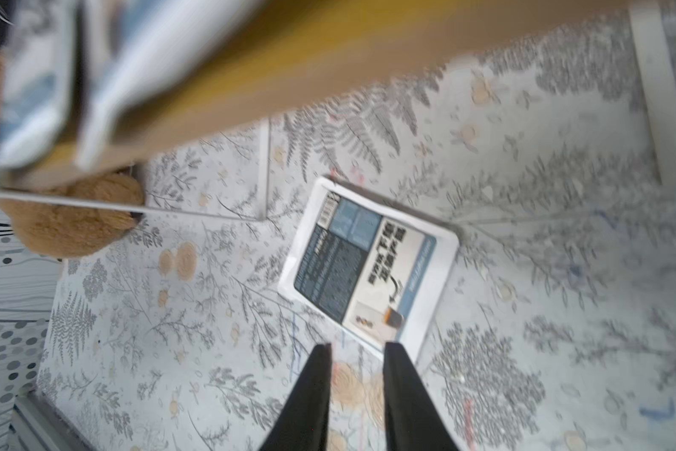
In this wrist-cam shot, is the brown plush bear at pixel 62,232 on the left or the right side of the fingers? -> Left
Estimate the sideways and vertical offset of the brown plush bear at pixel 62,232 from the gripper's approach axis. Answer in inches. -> Left by 13.3 inches, then down by 3.6 inches
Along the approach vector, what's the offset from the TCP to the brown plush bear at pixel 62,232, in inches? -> Approx. 8.1 inches
